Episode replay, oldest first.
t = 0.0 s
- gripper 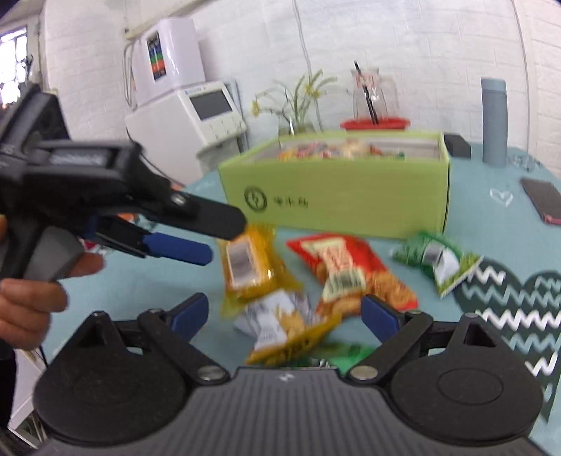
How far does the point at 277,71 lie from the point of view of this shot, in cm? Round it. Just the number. 75
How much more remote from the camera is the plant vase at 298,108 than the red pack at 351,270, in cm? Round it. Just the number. 49
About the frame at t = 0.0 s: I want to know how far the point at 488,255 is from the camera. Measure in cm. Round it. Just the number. 21
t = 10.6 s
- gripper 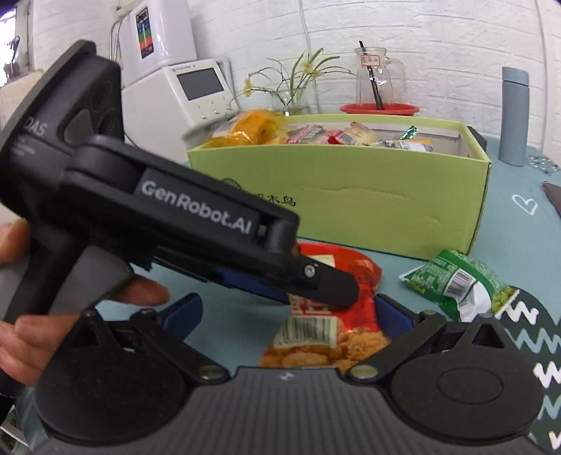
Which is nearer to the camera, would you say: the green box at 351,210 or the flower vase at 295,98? green box
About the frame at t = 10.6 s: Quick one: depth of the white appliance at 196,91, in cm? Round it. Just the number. 67
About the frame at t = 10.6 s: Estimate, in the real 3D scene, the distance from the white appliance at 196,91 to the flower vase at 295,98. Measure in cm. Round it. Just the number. 31
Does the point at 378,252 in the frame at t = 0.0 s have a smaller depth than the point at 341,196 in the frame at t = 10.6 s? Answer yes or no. no
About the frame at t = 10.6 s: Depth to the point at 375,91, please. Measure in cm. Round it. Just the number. 53
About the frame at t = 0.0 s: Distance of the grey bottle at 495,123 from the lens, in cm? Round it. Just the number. 37
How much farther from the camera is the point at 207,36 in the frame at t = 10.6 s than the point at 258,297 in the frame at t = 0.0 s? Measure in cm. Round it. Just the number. 50
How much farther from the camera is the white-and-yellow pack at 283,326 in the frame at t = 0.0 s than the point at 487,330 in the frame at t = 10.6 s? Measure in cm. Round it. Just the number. 9
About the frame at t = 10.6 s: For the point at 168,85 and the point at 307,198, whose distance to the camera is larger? point at 168,85
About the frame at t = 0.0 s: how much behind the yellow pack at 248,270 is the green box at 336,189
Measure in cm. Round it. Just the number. 6
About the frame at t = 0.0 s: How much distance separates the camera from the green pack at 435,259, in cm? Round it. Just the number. 20
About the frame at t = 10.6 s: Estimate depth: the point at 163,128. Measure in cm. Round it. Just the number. 71
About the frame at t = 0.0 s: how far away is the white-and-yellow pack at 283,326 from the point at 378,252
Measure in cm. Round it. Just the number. 14
